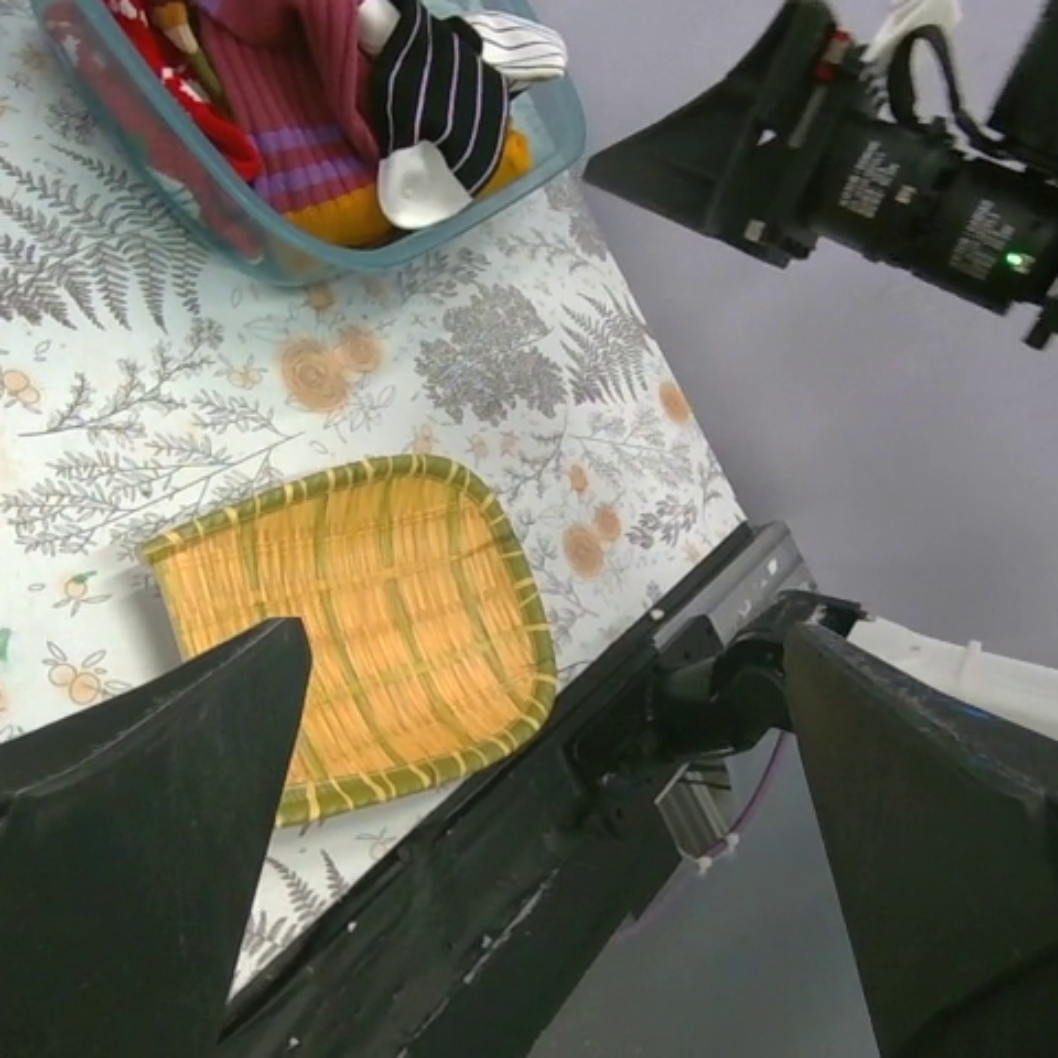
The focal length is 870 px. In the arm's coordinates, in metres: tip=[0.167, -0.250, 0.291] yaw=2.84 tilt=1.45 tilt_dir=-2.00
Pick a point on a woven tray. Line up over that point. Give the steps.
Woven tray: pixel (395, 552)
Going straight down, the gripper lands at: (16, 838)
Error right in the picture ≈ 0.139 m
Error up in the picture ≈ 0.167 m
Picture right, in the arm's axes = (cos(yaw), sin(yaw)) = (cos(2.84), sin(2.84)) = (-0.955, 0.297)
Picture up, in the arm's axes = (-sin(yaw), cos(yaw)) = (-0.297, -0.955)
Move = error right × picture right + error up × picture up = 0.139 × (-0.955, 0.297) + 0.167 × (-0.297, -0.955) = (-0.182, -0.118) m
Goal = tip + move = (0.167, -0.250) + (-0.182, -0.118) = (-0.015, -0.368) m
Distance to move = √((-0.182)² + (-0.118)²) = 0.217 m
Already lined up (within 0.02 m)? 0.217 ≥ 0.02, so no
